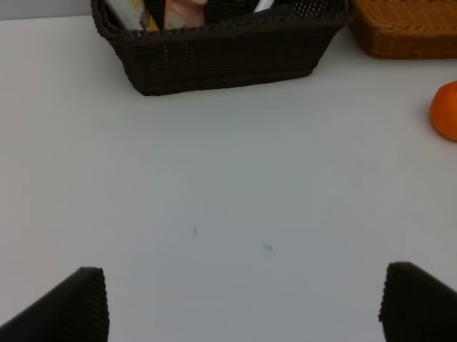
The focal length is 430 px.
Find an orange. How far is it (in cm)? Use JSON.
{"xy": [443, 110], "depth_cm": 40.3}
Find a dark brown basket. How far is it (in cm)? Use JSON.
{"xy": [213, 56], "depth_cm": 39.3}
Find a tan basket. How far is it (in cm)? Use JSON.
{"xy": [390, 28], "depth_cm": 44.0}
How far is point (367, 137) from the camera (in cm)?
41.4
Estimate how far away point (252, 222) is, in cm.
34.3
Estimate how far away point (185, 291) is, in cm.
30.2
